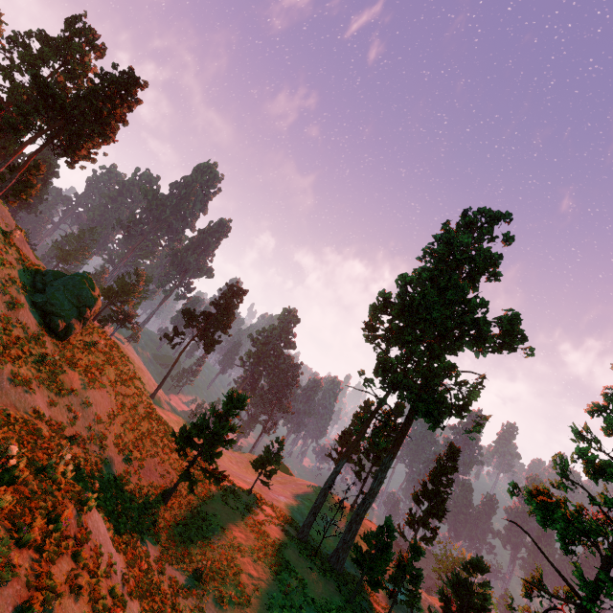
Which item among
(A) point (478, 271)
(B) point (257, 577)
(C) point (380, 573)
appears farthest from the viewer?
(A) point (478, 271)

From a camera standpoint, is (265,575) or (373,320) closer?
(265,575)

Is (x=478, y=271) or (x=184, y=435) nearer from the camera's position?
(x=184, y=435)

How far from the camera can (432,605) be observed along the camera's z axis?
32438 mm

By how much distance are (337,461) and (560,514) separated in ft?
144

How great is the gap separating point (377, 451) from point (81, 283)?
40121 mm

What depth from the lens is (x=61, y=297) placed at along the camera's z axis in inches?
725

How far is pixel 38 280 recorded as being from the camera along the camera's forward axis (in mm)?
18047

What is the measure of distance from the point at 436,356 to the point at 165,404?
53.1 meters

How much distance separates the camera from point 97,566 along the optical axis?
885 centimetres

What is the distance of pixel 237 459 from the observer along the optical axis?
2015 inches

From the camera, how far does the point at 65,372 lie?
16953 mm

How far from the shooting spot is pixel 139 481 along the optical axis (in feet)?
66.2

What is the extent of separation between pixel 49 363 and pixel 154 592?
11951 millimetres

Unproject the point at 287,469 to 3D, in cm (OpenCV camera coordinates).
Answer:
(-365, 3189, 5984)

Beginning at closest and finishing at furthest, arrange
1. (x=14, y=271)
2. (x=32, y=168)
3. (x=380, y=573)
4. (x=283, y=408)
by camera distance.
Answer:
(x=14, y=271)
(x=380, y=573)
(x=32, y=168)
(x=283, y=408)

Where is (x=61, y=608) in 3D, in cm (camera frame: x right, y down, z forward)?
(-516, 637, 646)

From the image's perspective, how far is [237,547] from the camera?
20812 mm

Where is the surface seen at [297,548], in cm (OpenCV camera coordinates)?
(-73, 1934, 2452)

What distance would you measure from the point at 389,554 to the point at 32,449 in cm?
2316

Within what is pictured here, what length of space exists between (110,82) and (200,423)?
42923mm

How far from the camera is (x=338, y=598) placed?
21.5 meters

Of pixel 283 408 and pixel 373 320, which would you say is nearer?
pixel 373 320
